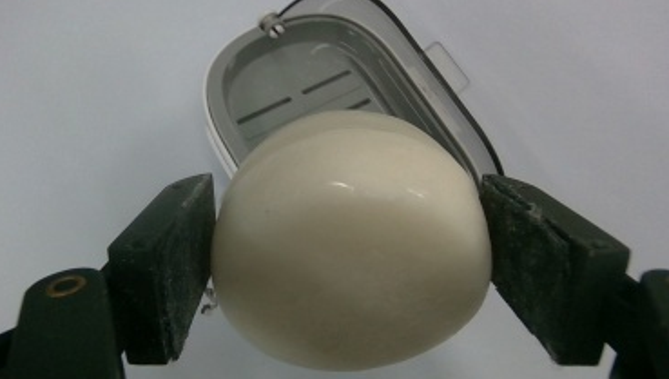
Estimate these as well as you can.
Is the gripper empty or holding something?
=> The gripper is holding a smooth, rounded, cream-coloured object.
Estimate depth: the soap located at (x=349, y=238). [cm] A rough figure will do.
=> 8
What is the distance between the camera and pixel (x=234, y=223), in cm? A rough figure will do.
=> 8
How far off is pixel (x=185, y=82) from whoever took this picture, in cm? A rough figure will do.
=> 21
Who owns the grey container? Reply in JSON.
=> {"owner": null, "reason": "The photo can't show who owns the container."}
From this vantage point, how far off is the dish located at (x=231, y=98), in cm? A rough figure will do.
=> 17
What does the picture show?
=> A dark two-fingered gripper holds a smooth, cream-coloured object that looks like a bar of soap, above a grey and clear container with slots on a white surface.
